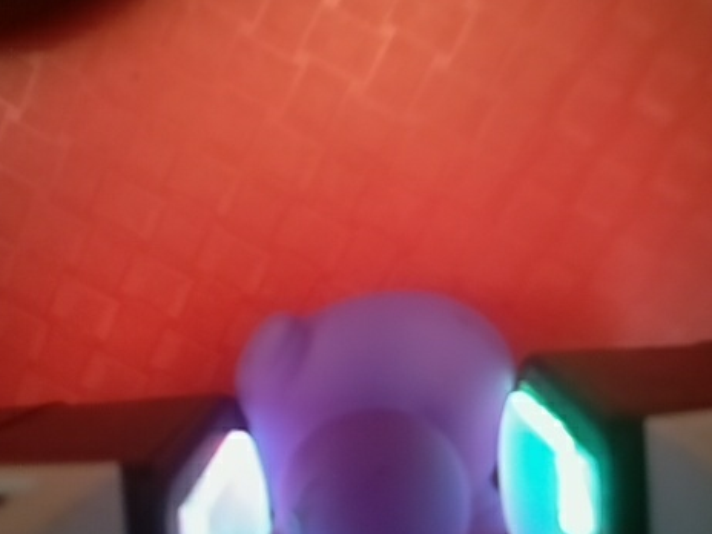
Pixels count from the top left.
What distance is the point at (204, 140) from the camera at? 0.067 m.
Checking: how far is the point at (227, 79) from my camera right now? 0.066 m.
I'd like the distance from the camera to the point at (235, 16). 0.064 m.
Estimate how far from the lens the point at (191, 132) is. 0.067 m.
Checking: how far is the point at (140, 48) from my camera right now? 0.065 m.
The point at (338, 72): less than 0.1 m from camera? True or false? True.
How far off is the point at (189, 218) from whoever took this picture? 0.069 m.
